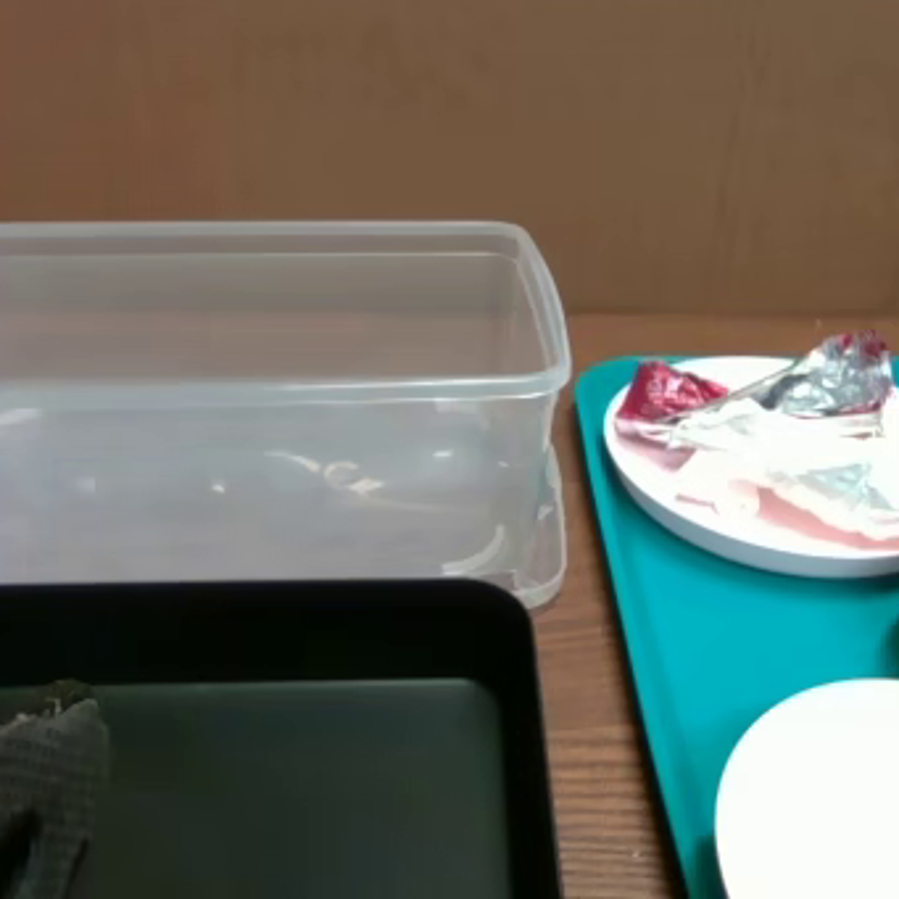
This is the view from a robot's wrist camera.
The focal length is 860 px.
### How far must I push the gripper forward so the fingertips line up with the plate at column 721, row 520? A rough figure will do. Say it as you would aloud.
Twenty-four centimetres.

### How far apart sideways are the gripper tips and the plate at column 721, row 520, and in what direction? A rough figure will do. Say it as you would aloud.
Right by nine centimetres.

